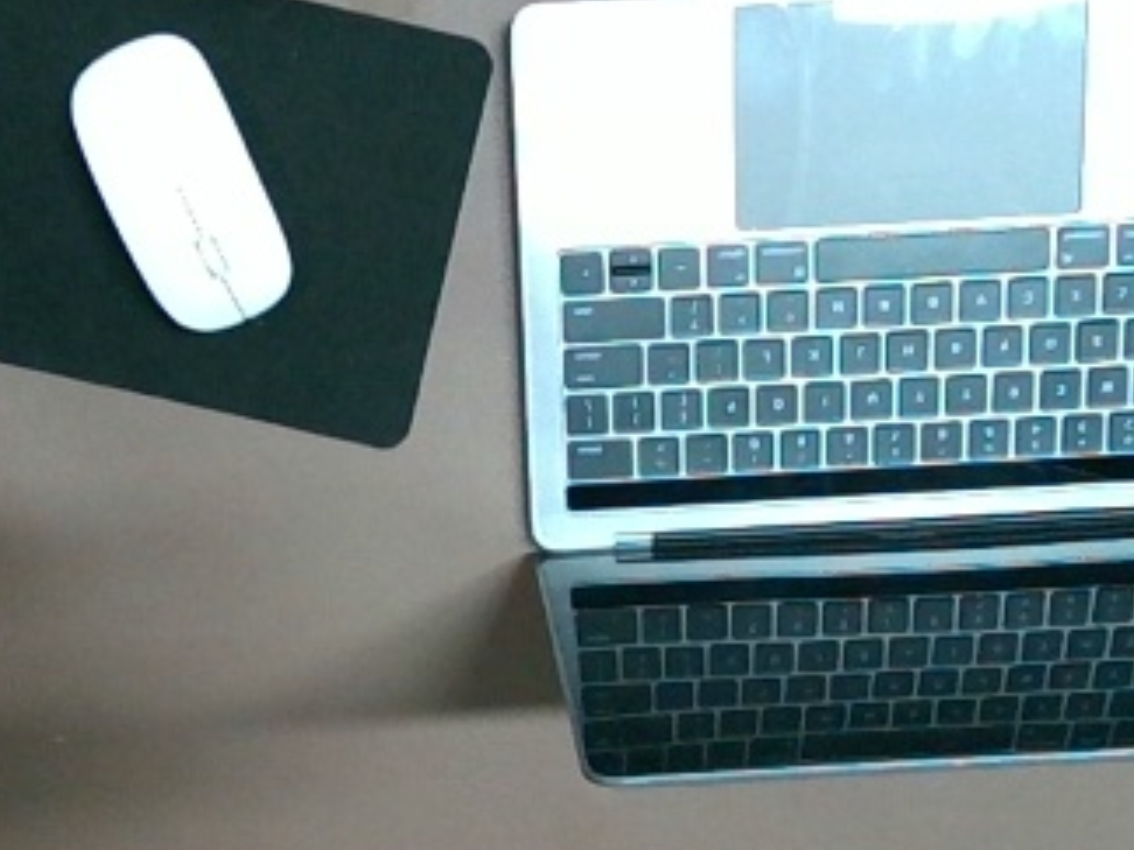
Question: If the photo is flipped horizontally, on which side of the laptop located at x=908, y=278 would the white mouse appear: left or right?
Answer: Right.

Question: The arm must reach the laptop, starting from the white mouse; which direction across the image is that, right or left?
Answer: Right.

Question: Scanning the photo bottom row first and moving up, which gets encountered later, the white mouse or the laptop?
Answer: The white mouse.

